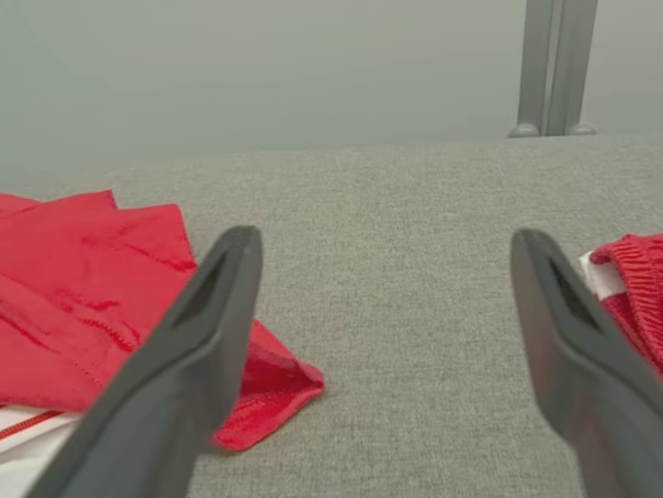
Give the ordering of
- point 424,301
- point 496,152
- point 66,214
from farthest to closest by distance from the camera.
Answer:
point 496,152 > point 66,214 > point 424,301

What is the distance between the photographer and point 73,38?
71.0cm

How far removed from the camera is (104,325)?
266 millimetres

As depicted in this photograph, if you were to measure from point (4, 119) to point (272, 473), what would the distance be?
70.0 cm

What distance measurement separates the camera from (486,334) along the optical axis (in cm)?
27.7

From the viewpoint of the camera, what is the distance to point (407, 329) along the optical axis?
0.932 ft

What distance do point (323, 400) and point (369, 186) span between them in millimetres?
176

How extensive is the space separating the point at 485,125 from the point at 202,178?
43.0 cm

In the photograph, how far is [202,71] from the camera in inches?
28.59

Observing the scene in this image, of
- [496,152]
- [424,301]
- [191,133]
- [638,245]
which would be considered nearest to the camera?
[638,245]

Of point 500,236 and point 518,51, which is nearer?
point 500,236

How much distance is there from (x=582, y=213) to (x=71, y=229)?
10.83 inches

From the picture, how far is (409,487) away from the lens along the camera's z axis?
22.4cm

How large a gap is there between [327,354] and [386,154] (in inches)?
8.21

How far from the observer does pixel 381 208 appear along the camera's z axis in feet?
1.220

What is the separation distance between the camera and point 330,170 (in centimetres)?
42.5

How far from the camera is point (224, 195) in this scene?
1.329 ft

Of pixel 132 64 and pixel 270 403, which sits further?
pixel 132 64

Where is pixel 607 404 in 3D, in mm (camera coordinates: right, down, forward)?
(32, 18, 71)

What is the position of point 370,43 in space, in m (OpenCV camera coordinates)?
(0.046, -0.236, 0.697)

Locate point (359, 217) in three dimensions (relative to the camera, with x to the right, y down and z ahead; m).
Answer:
(0.017, -0.019, 0.364)

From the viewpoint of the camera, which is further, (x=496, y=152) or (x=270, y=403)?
(x=496, y=152)

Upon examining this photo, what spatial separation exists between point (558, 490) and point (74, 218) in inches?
10.21
